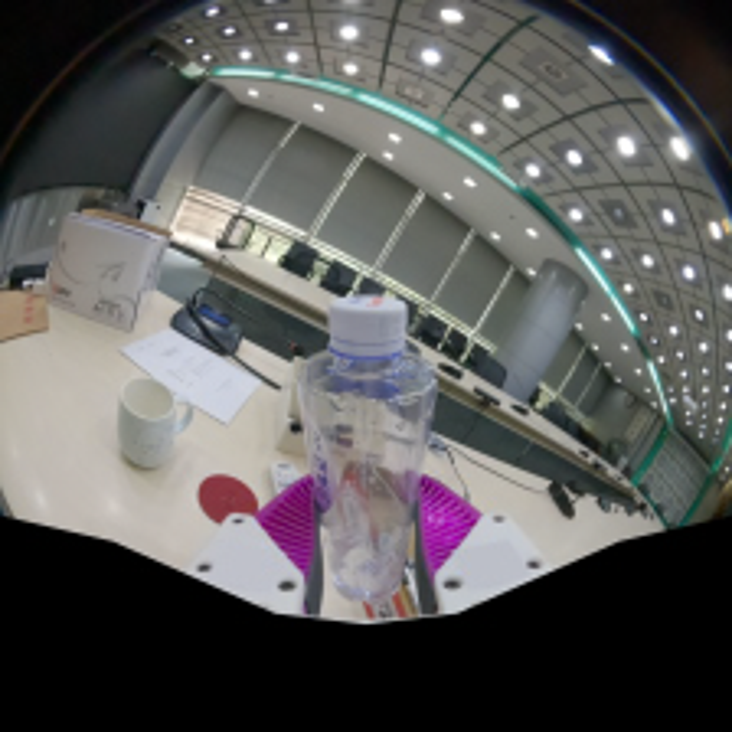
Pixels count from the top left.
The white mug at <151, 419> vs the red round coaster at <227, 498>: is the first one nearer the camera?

Yep

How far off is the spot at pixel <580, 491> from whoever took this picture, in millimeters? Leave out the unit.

1167

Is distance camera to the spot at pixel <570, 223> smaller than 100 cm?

Nope

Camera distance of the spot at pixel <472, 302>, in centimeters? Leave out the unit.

590.0

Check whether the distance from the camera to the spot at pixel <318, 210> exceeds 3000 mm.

Yep

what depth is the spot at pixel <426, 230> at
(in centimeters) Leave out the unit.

506.9

